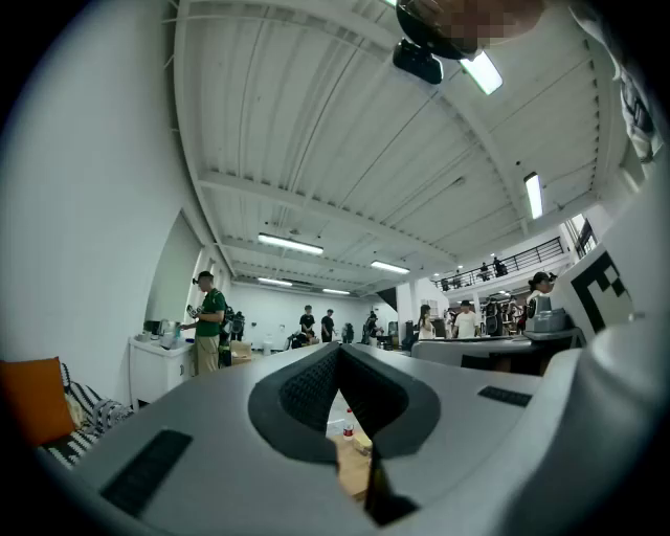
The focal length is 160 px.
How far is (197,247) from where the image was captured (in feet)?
8.18

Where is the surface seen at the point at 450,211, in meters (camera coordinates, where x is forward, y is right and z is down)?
(2.208, 1.874, -0.910)

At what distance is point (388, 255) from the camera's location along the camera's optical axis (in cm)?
384.3

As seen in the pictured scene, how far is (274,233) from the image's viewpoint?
300.9 centimetres

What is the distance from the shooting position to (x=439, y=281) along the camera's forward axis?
511.0cm

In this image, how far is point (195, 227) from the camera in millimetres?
2121

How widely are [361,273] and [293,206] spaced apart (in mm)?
3594

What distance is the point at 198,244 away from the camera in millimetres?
2503

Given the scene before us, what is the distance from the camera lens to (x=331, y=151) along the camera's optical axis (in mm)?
1469

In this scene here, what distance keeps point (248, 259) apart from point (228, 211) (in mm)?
2225

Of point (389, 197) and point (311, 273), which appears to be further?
point (311, 273)

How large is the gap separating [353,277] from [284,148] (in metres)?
4.61

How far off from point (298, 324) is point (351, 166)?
5.31 meters

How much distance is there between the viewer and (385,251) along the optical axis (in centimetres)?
359.9

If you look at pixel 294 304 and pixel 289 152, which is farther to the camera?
pixel 294 304

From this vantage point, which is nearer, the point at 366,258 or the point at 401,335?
the point at 366,258

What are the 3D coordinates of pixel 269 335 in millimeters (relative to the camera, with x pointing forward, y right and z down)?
(5037, -2349, 2397)
